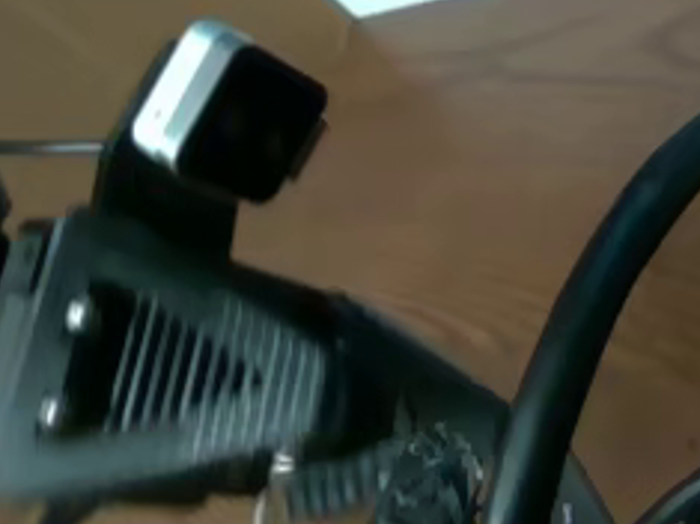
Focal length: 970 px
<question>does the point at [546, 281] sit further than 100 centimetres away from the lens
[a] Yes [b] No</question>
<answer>[b] No</answer>
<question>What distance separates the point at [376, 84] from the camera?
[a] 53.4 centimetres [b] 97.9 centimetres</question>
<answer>[b] 97.9 centimetres</answer>
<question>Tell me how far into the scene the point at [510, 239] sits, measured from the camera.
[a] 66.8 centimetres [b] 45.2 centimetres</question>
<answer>[a] 66.8 centimetres</answer>
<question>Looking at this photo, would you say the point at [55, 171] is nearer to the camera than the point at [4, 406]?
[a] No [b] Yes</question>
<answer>[a] No</answer>
